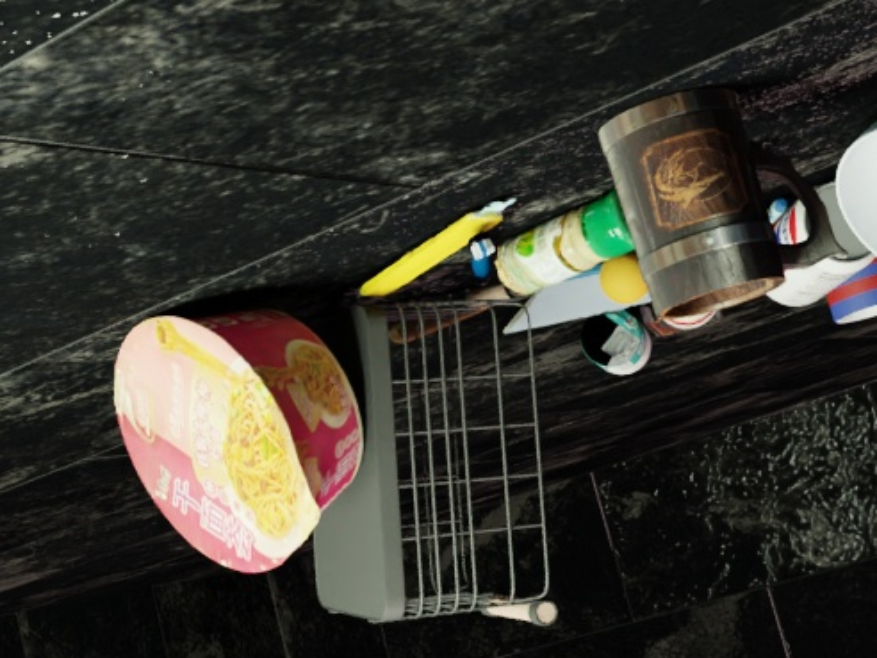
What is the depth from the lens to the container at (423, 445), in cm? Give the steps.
Opposite edges: (427, 302), (427, 619)
Real size across the view ≈ 22.2 cm
Size in the image = 619 - 302 = 317 px
Focal length ≈ 1640 px
Distance = focal length × real size / size in the image = 1640 × 22.2 / 317 = 114.9 cm
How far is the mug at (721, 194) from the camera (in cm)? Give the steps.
Opposite edges: (685, 90), (759, 297)
Real size across the view ≈ 12.1 cm
Size in the image = √((759 - 685)² + (297 - 90)²) = 220 px
Distance = focal length × real size / size in the image = 1640 × 12.1 / 220 = 90.2 cm
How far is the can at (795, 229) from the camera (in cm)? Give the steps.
Opposite edges: (767, 295), (853, 231)
Real size across the view ≈ 8.2 cm
Size in the image = √((853 - 767)² + (295 - 231)²) = 107 px
Distance = focal length × real size / size in the image = 1640 × 8.2 / 107 = 125.7 cm
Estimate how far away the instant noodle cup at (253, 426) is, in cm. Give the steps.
Opposite edges: (249, 311), (249, 573)
Real size across the view ≈ 17.2 cm
Size in the image = 573 - 311 = 262 px
Distance = focal length × real size / size in the image = 1640 × 17.2 / 262 = 107.7 cm
